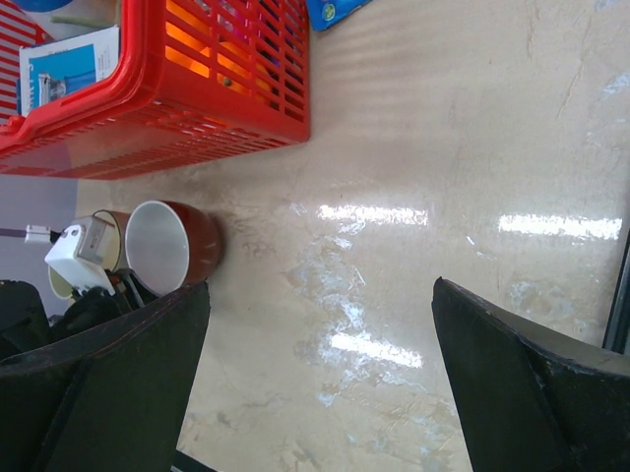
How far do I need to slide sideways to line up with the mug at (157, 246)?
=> left by 21 cm
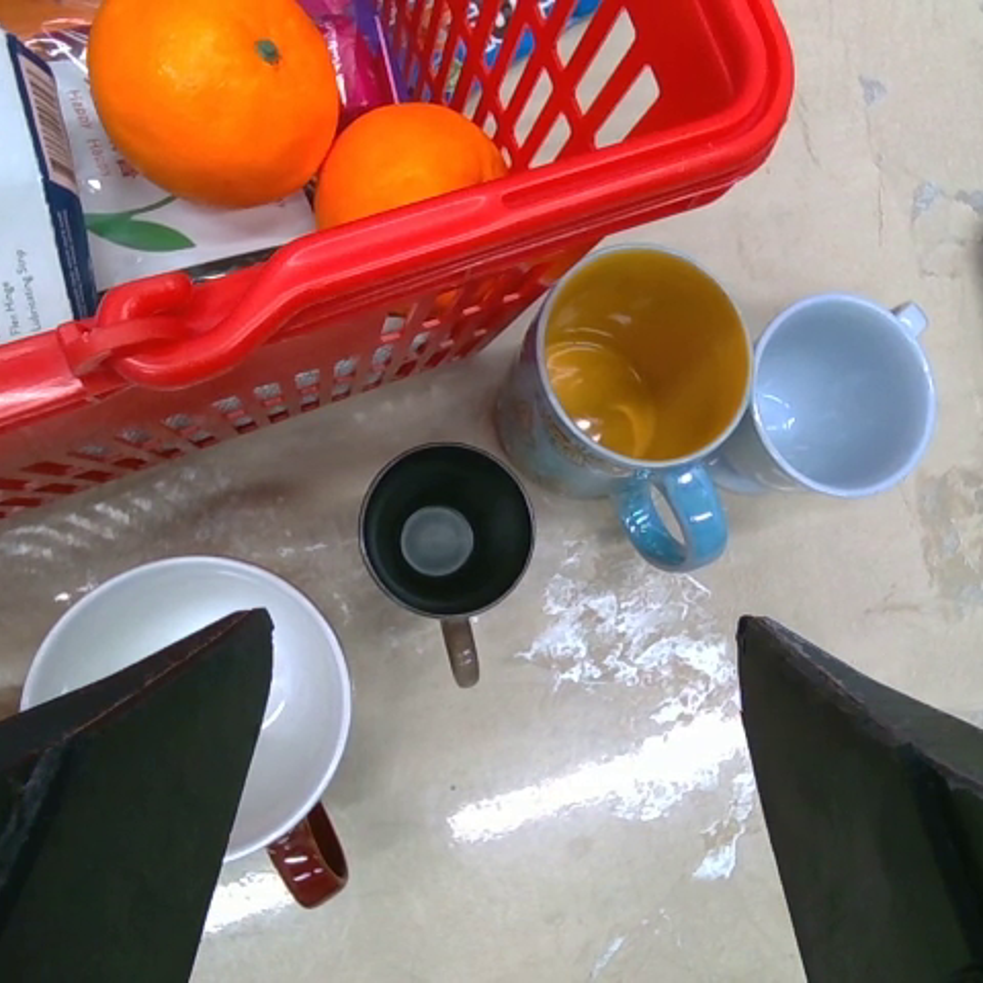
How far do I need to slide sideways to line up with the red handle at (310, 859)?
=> left by 8 cm
